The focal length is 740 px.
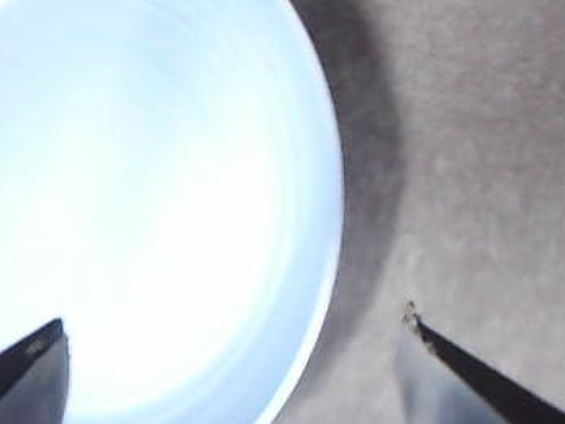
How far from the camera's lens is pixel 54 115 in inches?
9.78

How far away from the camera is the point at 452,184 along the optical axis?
0.208 meters

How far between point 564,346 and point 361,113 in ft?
0.272

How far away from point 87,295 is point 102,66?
0.077m

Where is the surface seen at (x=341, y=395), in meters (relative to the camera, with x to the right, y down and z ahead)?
(0.017, 0.054, 0.218)

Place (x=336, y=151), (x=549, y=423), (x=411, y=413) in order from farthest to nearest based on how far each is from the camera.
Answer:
(x=336, y=151) > (x=411, y=413) > (x=549, y=423)

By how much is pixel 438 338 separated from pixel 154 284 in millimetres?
131

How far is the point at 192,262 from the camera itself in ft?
0.762

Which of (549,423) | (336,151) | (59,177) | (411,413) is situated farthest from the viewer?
(59,177)

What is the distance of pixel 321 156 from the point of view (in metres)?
0.208

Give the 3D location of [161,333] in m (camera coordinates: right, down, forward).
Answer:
(-0.039, 0.039, 0.236)

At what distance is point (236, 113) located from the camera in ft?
0.747

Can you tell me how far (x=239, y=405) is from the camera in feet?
0.700

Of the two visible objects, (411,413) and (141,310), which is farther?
(141,310)

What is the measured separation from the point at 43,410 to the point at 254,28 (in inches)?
5.62

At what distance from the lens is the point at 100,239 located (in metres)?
0.243

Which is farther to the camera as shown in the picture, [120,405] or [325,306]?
[120,405]

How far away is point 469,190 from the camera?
0.679 feet

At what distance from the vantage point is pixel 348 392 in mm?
218

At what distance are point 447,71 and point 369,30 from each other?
26 mm

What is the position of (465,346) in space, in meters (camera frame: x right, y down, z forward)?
(0.050, 0.037, 0.208)

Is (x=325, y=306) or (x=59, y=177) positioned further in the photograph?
(x=59, y=177)
